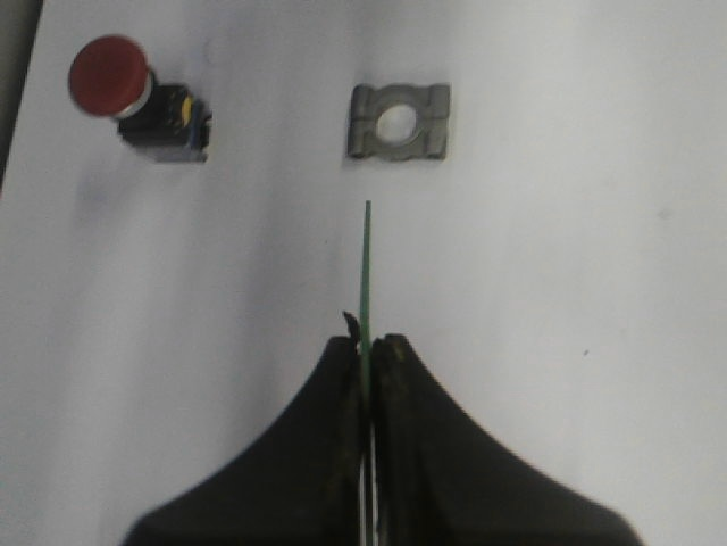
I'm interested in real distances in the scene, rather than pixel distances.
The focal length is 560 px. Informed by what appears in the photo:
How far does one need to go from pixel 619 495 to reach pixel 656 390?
1.96 inches

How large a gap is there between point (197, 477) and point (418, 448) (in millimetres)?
249

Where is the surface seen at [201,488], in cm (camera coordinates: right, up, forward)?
(-1.9, -2.8, 6.5)

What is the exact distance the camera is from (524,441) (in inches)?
10.39

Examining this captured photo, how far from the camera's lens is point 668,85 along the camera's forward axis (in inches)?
11.20

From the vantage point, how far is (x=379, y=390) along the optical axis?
0.340ft

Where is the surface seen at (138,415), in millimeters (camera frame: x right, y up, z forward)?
(-122, -90, 301)

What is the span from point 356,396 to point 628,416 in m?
0.205

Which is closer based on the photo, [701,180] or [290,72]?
[701,180]

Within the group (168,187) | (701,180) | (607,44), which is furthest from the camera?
(168,187)

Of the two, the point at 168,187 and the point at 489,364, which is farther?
the point at 168,187

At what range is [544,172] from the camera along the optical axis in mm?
287

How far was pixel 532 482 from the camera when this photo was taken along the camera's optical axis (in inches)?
2.68

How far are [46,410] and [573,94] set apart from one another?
333mm

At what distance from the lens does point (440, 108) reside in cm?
29.2

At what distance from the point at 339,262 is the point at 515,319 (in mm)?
95

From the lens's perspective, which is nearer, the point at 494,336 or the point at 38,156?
the point at 494,336

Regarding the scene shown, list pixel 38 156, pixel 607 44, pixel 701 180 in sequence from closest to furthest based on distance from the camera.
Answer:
pixel 701 180
pixel 607 44
pixel 38 156

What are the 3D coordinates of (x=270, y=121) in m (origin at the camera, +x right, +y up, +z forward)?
(-0.054, 0.073, 0.322)

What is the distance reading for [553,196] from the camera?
0.932 feet

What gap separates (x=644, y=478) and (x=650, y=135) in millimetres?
163

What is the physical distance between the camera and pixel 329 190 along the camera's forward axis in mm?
306

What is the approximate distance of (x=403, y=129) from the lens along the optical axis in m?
0.301
